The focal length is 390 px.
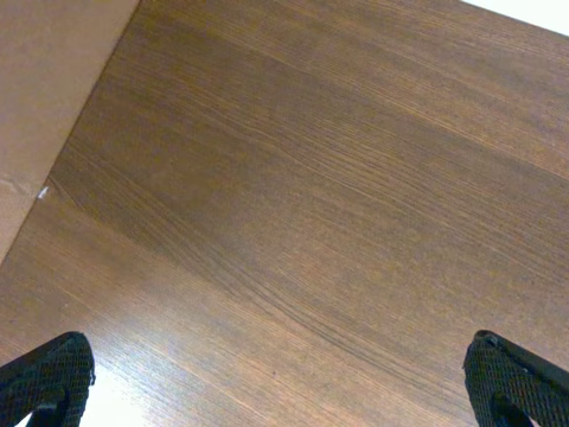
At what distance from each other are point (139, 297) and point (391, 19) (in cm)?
45.0

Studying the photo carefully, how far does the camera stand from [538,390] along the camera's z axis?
0.070 meters

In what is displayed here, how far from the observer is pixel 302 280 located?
43.4 cm

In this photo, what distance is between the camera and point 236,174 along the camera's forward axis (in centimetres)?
46.4

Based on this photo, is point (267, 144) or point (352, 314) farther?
point (267, 144)

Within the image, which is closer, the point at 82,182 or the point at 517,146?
the point at 517,146

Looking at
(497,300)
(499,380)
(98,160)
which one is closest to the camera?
(499,380)

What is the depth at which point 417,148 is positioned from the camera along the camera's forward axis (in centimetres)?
43.3

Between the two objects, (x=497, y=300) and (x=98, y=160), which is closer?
(x=497, y=300)

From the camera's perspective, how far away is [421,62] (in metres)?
0.445

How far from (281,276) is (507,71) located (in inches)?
13.48

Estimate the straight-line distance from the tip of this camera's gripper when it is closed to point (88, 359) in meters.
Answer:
0.048

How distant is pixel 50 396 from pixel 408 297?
38.4cm

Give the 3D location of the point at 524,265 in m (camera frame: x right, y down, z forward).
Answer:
(0.250, 0.054, 0.399)

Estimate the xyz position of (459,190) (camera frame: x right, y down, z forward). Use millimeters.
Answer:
(191, -25, 419)

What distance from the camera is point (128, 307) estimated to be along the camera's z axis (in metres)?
0.464

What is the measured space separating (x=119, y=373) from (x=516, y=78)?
1.865 feet

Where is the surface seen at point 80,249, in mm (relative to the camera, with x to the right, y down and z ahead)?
(-259, 46, 485)

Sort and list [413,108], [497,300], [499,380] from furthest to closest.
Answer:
1. [413,108]
2. [497,300]
3. [499,380]

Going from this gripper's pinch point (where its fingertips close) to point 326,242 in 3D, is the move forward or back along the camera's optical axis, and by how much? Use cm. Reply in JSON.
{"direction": "forward", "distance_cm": 34.0}

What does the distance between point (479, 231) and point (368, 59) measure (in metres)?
0.234

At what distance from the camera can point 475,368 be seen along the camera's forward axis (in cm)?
9.2

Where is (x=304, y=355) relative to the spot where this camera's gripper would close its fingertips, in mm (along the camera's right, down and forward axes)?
(23, 122, 328)

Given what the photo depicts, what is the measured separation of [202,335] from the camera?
445 mm

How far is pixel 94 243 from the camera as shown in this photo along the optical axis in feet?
1.584

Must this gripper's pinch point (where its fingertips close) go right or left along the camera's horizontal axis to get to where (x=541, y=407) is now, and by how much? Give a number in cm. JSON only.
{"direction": "right", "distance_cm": 4.8}

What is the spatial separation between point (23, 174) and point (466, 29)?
569mm
